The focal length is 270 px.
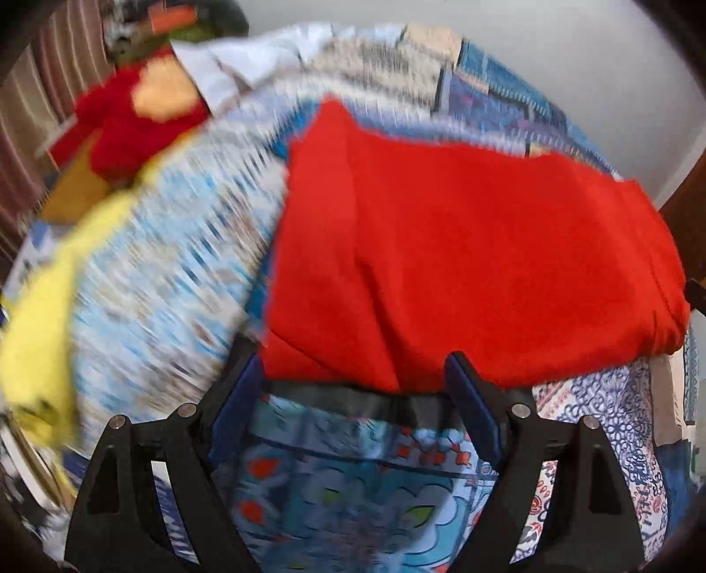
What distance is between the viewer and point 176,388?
0.360 ft

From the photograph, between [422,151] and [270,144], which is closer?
[270,144]

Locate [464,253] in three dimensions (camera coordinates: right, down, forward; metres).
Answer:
(0.078, -0.022, 0.179)

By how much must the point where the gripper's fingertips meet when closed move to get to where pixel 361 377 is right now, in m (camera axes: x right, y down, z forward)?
(0.005, 0.021, 0.026)

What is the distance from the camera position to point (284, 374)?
15.6cm

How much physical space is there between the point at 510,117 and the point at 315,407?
0.59 meters

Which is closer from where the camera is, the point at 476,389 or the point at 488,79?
the point at 476,389

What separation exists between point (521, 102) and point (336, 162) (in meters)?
0.55

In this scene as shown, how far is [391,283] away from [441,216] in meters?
0.07

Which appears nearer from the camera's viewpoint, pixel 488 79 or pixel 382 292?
pixel 382 292

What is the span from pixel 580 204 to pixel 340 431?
314 mm

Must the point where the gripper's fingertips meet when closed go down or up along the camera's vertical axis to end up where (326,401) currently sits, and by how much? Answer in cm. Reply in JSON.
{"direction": "down", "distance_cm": 4.2}

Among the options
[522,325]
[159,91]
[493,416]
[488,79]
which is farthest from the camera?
[488,79]

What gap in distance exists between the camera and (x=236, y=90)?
29.8 cm

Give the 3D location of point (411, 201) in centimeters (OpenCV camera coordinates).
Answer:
(4.3, -6.2, 19.6)

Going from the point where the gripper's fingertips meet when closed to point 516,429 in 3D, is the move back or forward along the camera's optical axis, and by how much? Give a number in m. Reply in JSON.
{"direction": "back", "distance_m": 0.069}

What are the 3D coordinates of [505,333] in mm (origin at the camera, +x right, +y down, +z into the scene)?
(99, 32, 155)

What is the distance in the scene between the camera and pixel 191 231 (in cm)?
13.7

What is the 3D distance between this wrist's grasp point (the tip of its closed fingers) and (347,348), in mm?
23

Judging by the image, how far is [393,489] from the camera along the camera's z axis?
0.446 feet

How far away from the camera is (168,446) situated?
2.03 inches

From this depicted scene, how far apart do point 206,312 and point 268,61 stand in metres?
0.44

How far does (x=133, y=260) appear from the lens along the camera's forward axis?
0.12m

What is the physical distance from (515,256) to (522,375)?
8.9cm

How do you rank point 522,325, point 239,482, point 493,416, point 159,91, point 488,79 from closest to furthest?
point 493,416
point 239,482
point 522,325
point 159,91
point 488,79

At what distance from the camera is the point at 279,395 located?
0.15m

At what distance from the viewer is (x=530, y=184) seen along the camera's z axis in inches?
8.76
